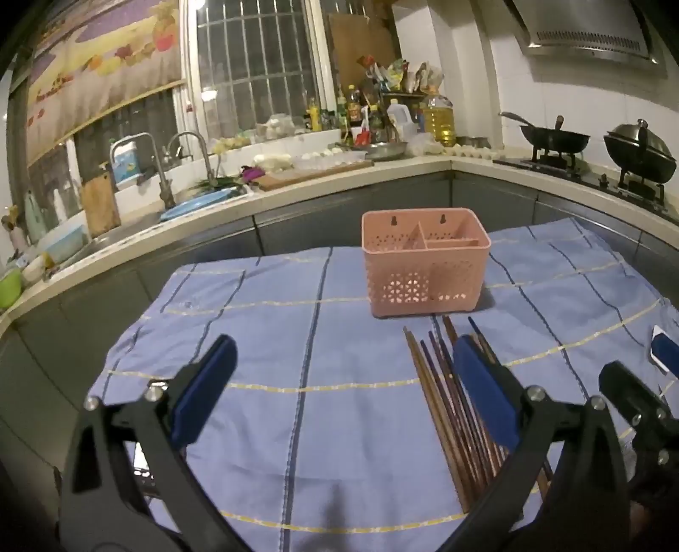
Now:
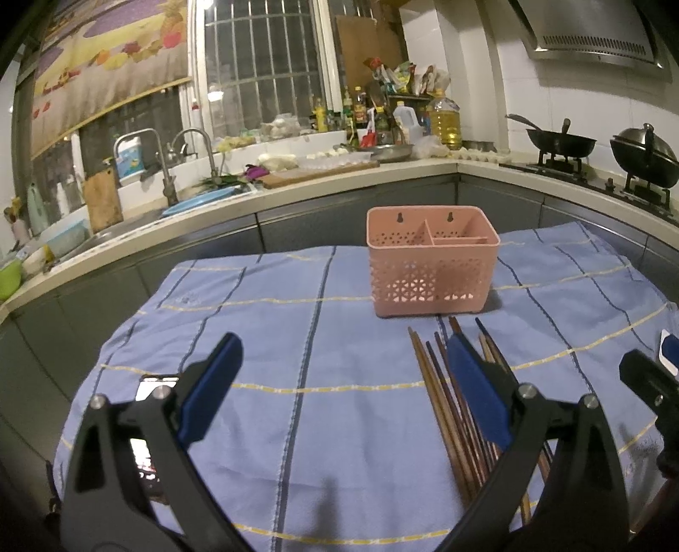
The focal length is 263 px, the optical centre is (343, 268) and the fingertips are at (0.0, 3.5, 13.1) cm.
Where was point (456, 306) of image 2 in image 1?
[450, 306]
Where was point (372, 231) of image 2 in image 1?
[367, 234]
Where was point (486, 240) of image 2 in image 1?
[477, 242]
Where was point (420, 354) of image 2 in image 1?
[415, 353]
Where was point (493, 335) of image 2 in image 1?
[485, 333]
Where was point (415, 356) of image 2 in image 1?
[410, 355]
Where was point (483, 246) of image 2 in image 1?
[474, 248]
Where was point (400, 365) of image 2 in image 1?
[396, 363]
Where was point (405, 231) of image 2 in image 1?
[399, 233]
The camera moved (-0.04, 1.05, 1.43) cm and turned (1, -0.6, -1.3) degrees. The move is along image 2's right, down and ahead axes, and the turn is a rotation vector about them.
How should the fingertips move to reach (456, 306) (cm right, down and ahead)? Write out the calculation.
Match in image 1: (450, 306)
Lens distortion: small
Without the rotation = (450, 306) rotated by (-1, 0.6, 1.3) degrees = (453, 313)
Shift in y = 313 - 306 = 7 px, too small to triangulate
Depth ≈ 31.7 cm
Right of the camera ≈ 14.7 cm
Down from the camera ≈ 4.9 cm
Offset = (right, down, depth) - fingertips = (14.7, 4.9, 31.7) - (0.0, 3.5, 13.1) = (14.7, 1.4, 18.6) cm
Would the fingertips close on that exact spot? no
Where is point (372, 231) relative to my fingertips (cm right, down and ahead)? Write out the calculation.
Match in image 1: (367, 234)
Lens distortion: small
Without the rotation = (367, 234) rotated by (-1, 0.6, 1.3) degrees = (370, 239)
Shift in y = 239 - 231 = 8 px, too small to triangulate
Depth ≈ 36.9 cm
Right of the camera = (x - centre x) · depth / focal length = (372 - 343) · 36.9 / 263 = 4.1 cm
Down from the camera = (y - centre y) · depth / focal length = (231 - 268) · 36.9 / 263 = -5.2 cm
Offset = (right, down, depth) - fingertips = (4.1, -5.2, 36.9) - (0.0, 3.5, 13.1) = (4.1, -8.7, 23.8) cm
Would the fingertips close on that exact spot? no
